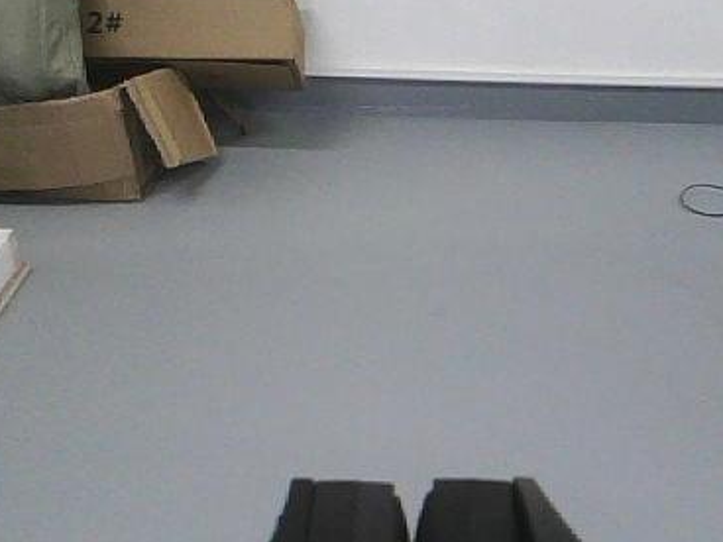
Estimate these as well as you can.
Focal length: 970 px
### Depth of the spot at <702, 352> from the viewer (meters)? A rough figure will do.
1.72 m

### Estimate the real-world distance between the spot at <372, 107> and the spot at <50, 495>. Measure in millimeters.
1530 mm

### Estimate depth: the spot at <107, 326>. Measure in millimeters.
1804 mm

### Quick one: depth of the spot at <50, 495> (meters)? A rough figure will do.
1.43 m

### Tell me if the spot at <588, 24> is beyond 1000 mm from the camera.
yep

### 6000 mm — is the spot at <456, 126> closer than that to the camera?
yep

